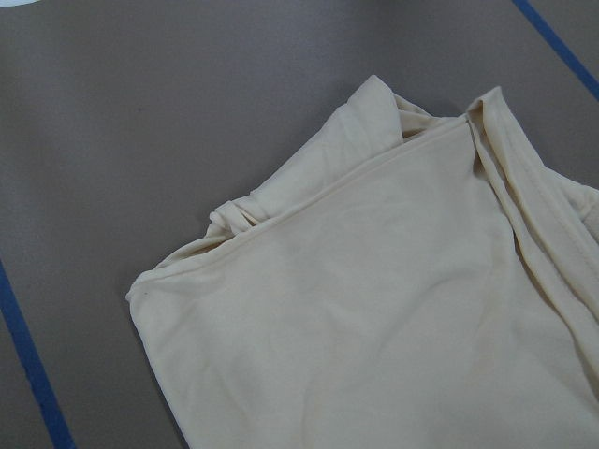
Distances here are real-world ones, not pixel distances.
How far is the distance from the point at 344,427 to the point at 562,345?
134 millimetres

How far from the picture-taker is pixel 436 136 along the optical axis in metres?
0.286

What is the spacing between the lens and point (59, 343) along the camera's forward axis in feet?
0.817

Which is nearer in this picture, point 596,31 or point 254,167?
point 254,167

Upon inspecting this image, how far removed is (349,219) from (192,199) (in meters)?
0.099

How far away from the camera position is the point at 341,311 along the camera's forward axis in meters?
0.255

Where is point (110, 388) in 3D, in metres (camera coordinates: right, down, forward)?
(-0.106, 0.090, 0.243)

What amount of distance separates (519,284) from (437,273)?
0.049m

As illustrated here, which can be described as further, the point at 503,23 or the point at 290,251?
the point at 503,23

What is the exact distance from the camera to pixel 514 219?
271 millimetres

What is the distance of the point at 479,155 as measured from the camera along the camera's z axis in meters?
0.282

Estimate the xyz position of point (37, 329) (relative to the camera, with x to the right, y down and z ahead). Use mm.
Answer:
(-152, 59, 251)

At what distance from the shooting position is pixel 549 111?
29.2 cm

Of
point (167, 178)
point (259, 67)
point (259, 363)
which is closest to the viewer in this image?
point (259, 363)

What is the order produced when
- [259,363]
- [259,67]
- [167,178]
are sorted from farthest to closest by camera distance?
[259,67], [167,178], [259,363]

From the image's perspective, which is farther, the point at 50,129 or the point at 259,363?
the point at 50,129

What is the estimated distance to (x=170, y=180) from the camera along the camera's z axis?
276 millimetres

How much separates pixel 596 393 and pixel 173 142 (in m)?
0.292

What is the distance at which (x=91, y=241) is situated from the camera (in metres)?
0.265

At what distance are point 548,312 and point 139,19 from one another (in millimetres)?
331

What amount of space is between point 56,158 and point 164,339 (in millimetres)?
137

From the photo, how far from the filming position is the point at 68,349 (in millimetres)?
248

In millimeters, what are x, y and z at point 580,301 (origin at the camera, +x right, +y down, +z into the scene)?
(166, 44, 257)
